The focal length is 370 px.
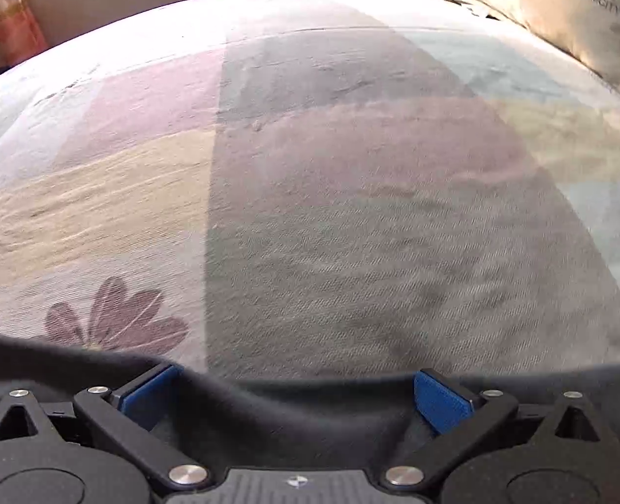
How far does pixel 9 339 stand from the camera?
6.10 inches

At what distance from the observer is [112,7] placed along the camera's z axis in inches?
60.12

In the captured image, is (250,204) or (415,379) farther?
(250,204)

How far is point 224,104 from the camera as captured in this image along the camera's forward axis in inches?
12.26

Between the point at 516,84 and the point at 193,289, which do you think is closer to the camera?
the point at 193,289

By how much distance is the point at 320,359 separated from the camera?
154 mm

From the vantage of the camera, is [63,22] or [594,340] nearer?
[594,340]

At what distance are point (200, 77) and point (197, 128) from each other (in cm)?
12.5

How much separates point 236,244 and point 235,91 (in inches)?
7.93

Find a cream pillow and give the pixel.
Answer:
(581,15)

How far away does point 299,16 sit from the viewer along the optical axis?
536mm

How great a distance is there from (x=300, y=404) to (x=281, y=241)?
0.294ft

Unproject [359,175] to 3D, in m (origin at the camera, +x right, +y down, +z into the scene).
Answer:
(0.031, -0.049, 0.229)

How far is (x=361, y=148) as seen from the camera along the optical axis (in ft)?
0.82

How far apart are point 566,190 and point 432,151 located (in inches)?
4.25

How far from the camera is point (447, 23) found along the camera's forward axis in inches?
19.85

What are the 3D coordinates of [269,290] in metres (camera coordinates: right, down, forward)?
(-0.020, 0.019, 0.178)

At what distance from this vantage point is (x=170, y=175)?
24.6cm
